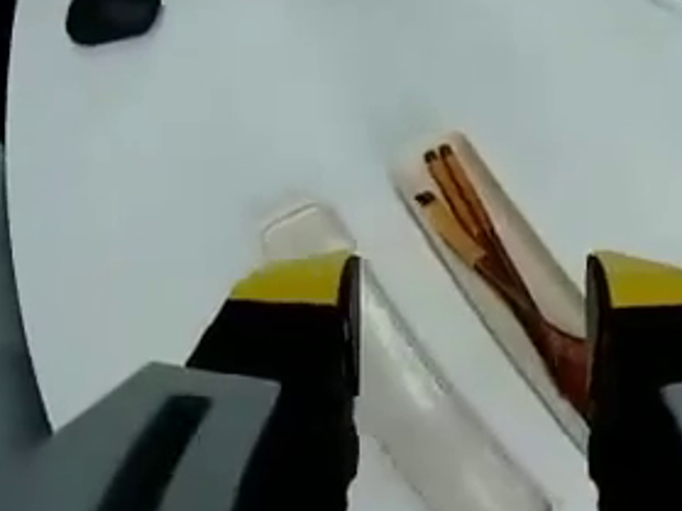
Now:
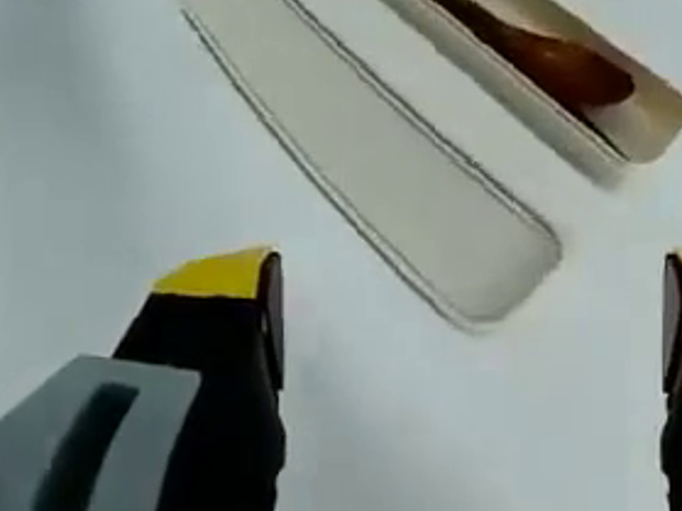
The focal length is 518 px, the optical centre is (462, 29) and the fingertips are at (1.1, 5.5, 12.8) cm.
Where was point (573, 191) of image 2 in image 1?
[569, 472]
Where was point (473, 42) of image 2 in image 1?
[525, 346]
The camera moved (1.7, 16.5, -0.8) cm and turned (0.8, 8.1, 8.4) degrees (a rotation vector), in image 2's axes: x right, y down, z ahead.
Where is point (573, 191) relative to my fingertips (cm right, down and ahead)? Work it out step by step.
Same point in image 1: (569, 472)
Lens distortion: too large to triangulate
Depth by eye: about 21.2 cm
Right of the camera: about 4.8 cm
Down from the camera: about 7.0 cm
From the fingertips = (right, down, depth) - fingertips = (4.8, 7.0, 21.2) - (1.1, 5.5, 12.8) = (3.7, 1.5, 8.4) cm
Is that point where the fingertips would close? no
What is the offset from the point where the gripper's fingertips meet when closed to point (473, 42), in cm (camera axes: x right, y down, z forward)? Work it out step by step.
Same point in image 1: (525, 346)
Lens distortion: too large to triangulate
Depth by eye: about 24.5 cm
Right of the camera = (x - centre x) * depth / focal length = (473 - 462) * 24.5 / 518 = 0.5 cm
Down from the camera = (y - centre y) * depth / focal length = (42 - 29) * 24.5 / 518 = 0.6 cm
From the fingertips = (right, down, depth) - fingertips = (0.5, 0.6, 24.5) - (1.1, 5.5, 12.8) = (-0.6, -4.9, 11.7) cm
Is that point where the fingertips would close? no
